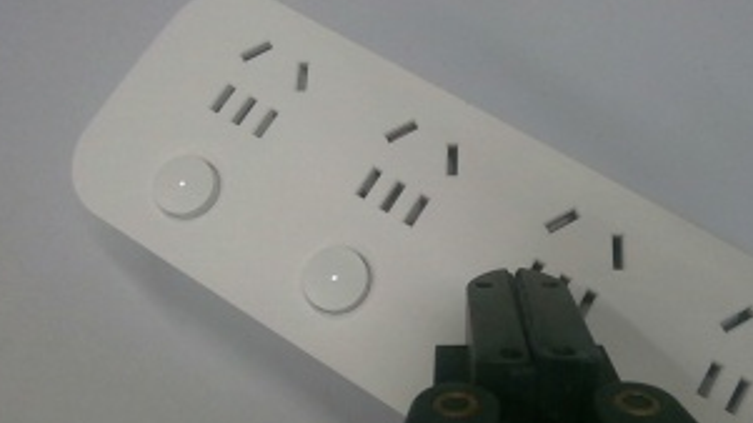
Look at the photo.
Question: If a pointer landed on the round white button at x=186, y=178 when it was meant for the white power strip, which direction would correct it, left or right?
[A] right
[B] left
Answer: A

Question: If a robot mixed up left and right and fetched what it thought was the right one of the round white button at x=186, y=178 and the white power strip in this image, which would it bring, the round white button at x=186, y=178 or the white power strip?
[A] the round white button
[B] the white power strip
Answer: A

